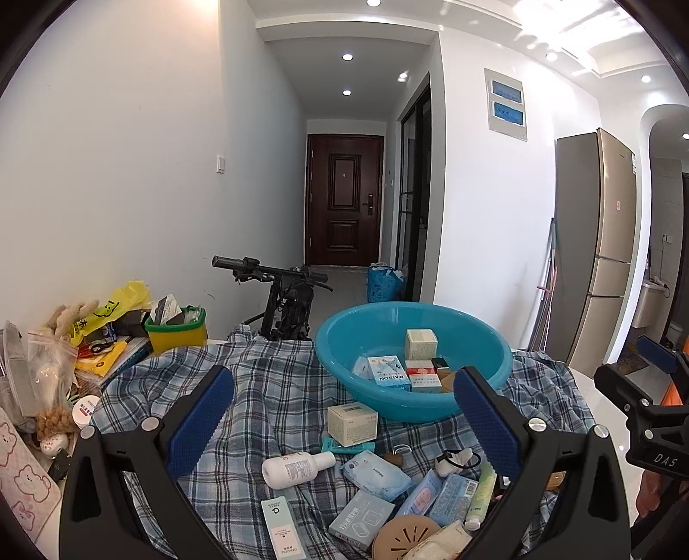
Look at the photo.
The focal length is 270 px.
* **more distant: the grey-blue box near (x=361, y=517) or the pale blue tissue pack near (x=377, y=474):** the pale blue tissue pack
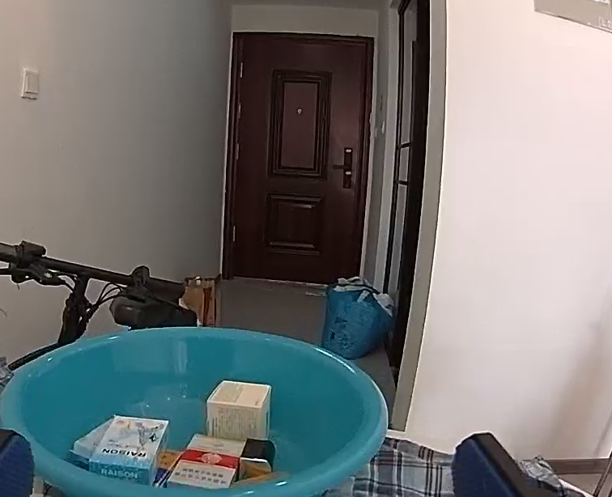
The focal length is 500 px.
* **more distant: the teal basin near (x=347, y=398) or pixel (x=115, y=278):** pixel (x=115, y=278)
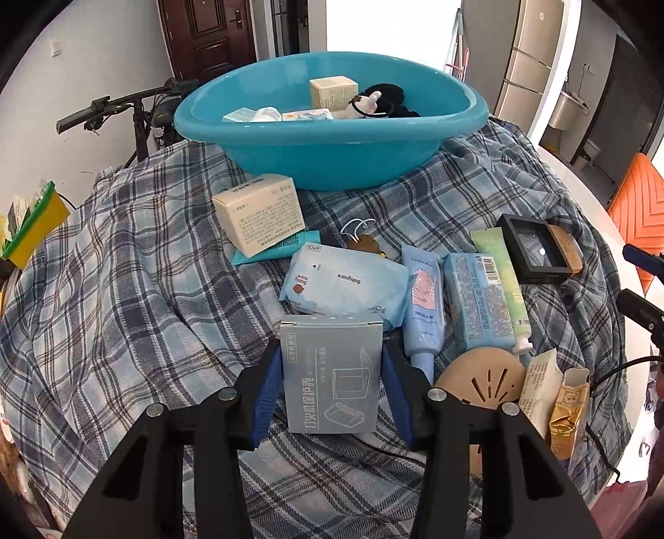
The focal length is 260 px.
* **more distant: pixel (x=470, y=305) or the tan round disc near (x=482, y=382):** pixel (x=470, y=305)
